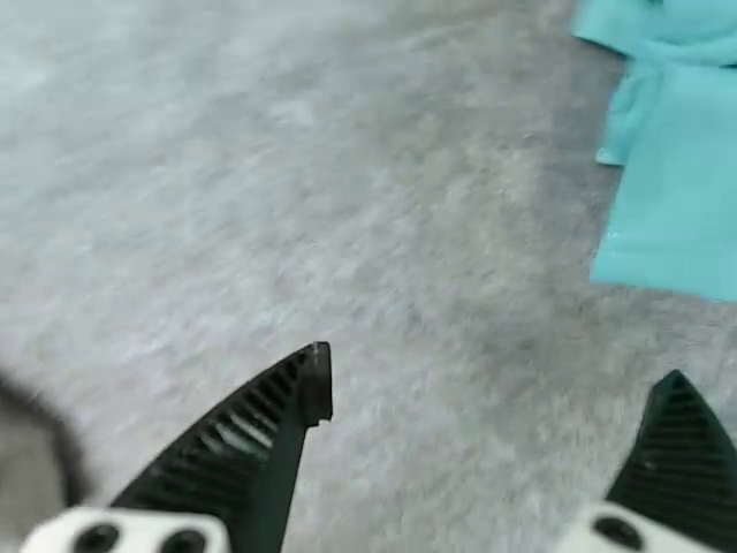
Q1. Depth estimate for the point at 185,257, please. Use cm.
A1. approx. 18 centimetres

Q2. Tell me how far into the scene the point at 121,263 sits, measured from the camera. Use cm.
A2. approx. 18 centimetres

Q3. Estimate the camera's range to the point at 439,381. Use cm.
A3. approx. 20 centimetres

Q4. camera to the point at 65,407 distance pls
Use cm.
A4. approx. 20 centimetres

